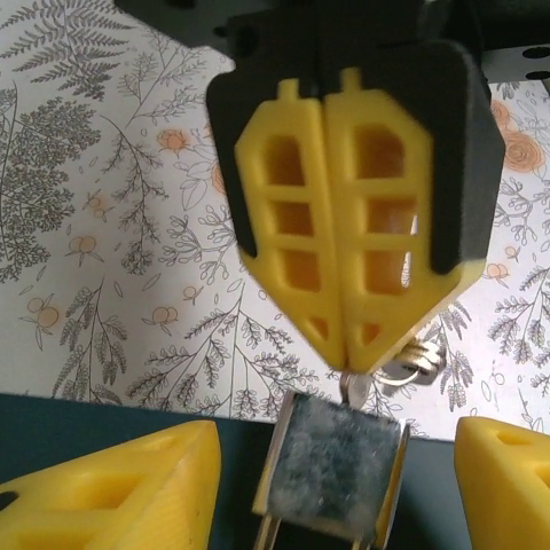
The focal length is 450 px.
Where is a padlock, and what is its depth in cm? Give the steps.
Position in the image: (328, 474)
Edge pixels: (264, 468), (398, 498)
Apparent size = √((398 − 264)² + (498 − 468)²) = 137 px
Actual size ≈ 2.9 cm
Distance from the camera = focal length × actual size ÷ apparent size = 450 × 2.9 ÷ 137 = 9.5 cm
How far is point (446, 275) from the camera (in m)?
0.083
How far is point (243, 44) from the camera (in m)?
0.090
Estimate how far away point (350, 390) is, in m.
0.103
